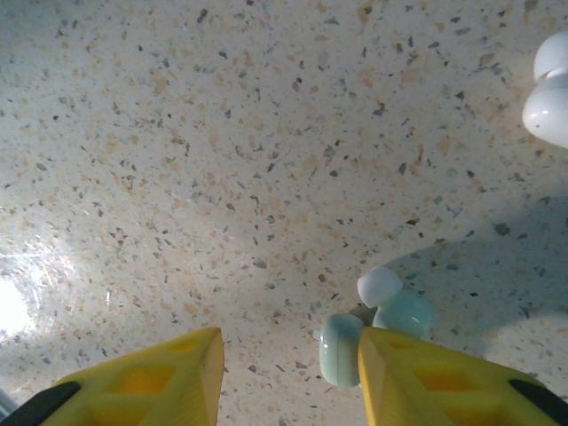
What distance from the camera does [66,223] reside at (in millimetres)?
131

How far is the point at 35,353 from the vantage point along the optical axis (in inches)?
5.87

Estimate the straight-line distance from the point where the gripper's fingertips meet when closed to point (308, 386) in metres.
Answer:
0.03

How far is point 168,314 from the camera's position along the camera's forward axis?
0.416 ft

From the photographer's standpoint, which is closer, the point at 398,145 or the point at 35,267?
the point at 398,145

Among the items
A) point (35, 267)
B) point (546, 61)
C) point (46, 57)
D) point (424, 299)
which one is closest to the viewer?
point (546, 61)

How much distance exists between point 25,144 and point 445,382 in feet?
0.51

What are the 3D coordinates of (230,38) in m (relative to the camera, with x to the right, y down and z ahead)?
(-0.016, -0.052, 0.101)

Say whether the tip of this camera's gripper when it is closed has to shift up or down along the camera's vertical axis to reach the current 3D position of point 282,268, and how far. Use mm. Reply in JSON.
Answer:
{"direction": "up", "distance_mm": 18}

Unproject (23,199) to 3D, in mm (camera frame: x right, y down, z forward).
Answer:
(-102, -7, 134)

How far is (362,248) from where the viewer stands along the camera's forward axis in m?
0.10

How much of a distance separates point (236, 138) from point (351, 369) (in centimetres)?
7.7

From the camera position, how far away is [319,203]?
0.342 feet

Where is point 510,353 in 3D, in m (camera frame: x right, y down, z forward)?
(0.065, 0.039, 0.098)

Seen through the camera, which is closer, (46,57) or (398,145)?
(398,145)

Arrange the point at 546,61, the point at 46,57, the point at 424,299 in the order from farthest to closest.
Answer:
1. the point at 46,57
2. the point at 424,299
3. the point at 546,61

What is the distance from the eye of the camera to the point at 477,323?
0.325 ft

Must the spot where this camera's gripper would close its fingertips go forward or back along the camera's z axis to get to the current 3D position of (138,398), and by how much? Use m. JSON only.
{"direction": "back", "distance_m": 0.034}

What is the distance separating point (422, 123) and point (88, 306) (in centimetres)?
13.7

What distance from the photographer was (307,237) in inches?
4.22

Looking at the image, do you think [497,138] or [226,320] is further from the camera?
[226,320]

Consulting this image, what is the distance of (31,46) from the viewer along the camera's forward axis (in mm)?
119

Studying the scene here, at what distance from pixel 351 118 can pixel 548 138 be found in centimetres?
4.7

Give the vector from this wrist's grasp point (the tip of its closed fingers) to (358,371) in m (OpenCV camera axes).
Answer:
(0.020, 0.010, 0.007)

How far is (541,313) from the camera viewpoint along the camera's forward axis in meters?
0.09

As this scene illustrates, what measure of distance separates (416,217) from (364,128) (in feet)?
0.10

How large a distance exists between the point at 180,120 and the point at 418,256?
0.275 ft
